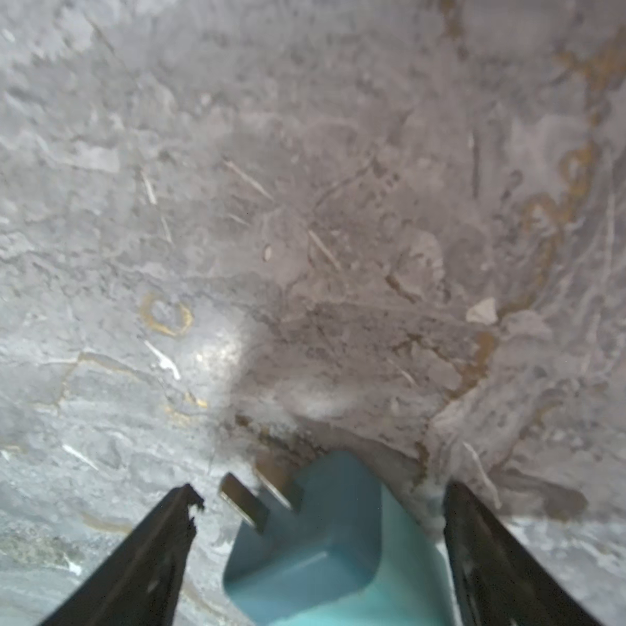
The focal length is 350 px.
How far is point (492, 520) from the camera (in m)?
0.079
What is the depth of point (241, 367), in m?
0.091
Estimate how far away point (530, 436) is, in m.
0.084
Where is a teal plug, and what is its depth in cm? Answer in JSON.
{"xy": [335, 557], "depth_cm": 7.5}
